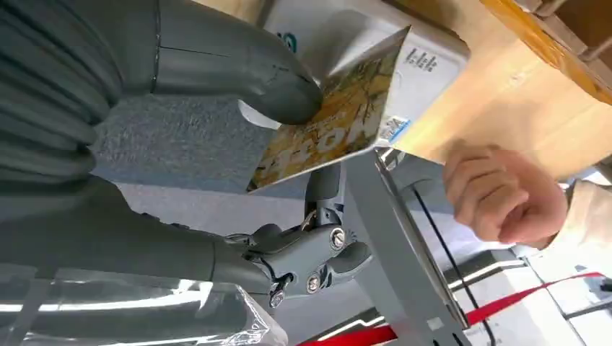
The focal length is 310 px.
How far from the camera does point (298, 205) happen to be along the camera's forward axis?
1.96 m
